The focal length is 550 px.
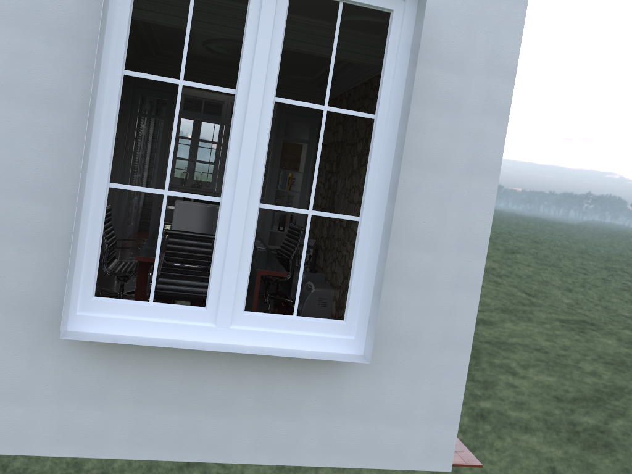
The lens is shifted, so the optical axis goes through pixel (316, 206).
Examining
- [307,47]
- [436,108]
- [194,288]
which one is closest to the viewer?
[436,108]

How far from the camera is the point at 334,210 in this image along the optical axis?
6.84 metres

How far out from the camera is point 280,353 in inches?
108

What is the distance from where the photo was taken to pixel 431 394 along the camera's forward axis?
318 centimetres

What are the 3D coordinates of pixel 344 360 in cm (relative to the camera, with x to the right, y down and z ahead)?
(14, 79, 280)

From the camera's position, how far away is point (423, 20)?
9.00 ft

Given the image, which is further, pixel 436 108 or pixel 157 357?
pixel 436 108

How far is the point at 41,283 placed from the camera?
2714 mm

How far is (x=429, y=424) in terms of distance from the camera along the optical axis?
319 cm

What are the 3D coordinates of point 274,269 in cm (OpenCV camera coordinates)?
(-37, 57, 491)

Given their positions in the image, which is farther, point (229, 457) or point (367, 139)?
point (367, 139)

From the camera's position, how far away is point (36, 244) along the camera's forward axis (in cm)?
270

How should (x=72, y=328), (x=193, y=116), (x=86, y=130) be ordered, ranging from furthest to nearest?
(x=193, y=116) → (x=72, y=328) → (x=86, y=130)

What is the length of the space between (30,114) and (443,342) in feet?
8.23

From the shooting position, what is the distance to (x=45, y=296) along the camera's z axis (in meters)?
2.72

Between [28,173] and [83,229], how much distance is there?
1.32 ft

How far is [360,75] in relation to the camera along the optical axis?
247 inches

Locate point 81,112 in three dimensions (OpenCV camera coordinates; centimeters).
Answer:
(-115, -47, 269)

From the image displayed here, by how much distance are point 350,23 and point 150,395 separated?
3.48m

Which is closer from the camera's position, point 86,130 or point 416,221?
point 86,130

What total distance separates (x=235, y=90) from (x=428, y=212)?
1256 mm

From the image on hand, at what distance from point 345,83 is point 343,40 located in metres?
1.78

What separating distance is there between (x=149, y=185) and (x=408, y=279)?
954 centimetres
